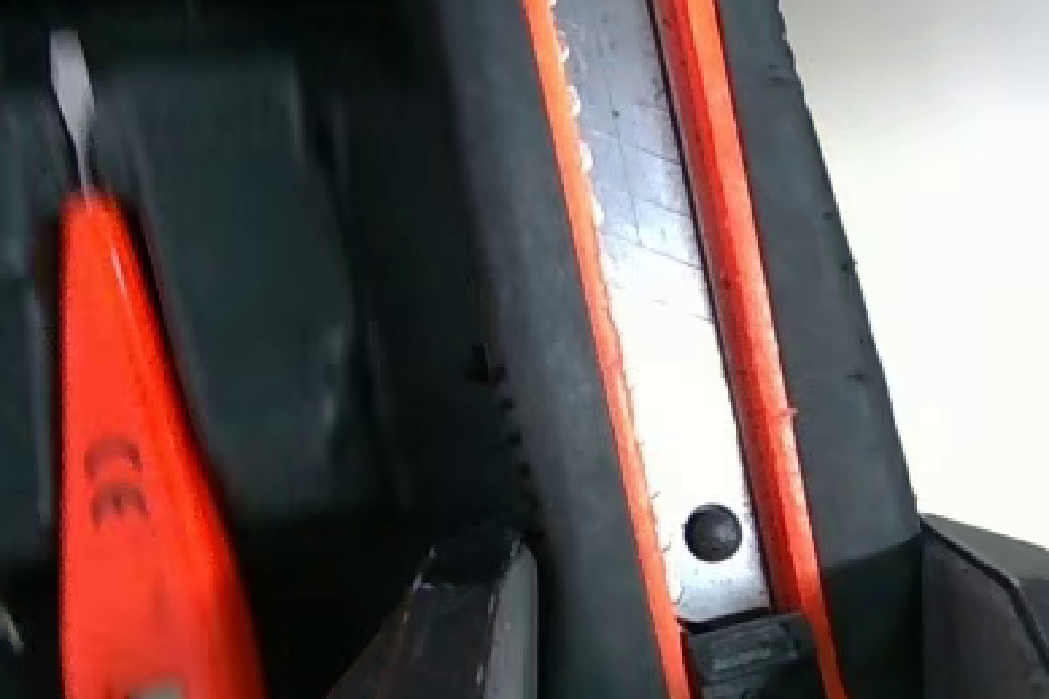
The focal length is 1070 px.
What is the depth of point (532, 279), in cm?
10.0
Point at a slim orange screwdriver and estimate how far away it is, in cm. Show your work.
Location: (163, 676)
Edges: (62, 585), (233, 564)
Size in pixels = sqrt((233 - 62)^2 + (585 - 564)^2) = 172 px
Physical size: about 1.6 cm
Depth = focal length * physical size / size in pixels = 1070 * 1.6 / 172 = 10.0 cm
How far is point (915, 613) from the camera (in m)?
0.101
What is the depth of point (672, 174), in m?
0.105
